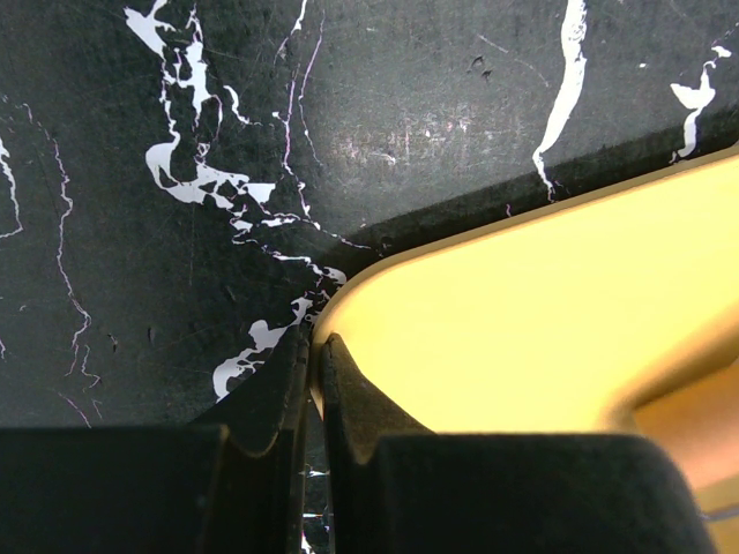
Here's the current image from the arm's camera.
Based on this wrist cam shot, is the yellow tray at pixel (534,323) left of where the TCP is now? (yes/no)
=> no
Relative to the gripper, how far over to the left or right is the rolling pin? No need to be exact. Say it as you would aloud.
=> right: six inches
